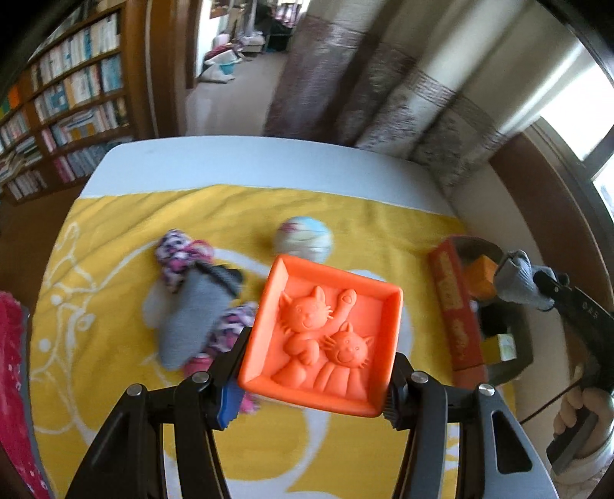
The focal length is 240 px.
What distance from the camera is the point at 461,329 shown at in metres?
0.274

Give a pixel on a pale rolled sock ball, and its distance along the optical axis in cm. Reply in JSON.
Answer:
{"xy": [304, 238], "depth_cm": 25.3}

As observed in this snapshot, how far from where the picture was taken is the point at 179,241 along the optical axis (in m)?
0.231

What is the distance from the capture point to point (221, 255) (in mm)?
277

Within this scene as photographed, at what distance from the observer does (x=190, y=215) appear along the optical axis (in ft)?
0.959

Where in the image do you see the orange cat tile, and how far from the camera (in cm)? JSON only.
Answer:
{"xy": [326, 337], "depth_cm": 8.6}

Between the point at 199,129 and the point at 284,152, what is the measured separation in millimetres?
1529

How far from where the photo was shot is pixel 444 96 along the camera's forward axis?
29.9 cm

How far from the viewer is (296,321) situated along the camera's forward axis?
0.286 feet

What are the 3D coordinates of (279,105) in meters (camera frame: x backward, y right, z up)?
(-0.451, -0.073, 0.385)

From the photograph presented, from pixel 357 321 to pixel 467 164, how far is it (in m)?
0.468

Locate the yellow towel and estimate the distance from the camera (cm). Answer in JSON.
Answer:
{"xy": [237, 215], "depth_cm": 31.1}

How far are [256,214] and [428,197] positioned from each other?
14.52 inches

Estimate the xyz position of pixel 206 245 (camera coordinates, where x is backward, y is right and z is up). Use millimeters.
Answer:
(-257, -122, 29)

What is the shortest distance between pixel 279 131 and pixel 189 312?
0.486 meters

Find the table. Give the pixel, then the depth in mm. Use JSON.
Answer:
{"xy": [245, 161], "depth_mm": 375}

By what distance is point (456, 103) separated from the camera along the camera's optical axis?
32.1 centimetres

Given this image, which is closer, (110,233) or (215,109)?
(110,233)

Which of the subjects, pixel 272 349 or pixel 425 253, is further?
pixel 425 253

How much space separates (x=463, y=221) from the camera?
1.458 feet

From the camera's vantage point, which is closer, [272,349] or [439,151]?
[272,349]
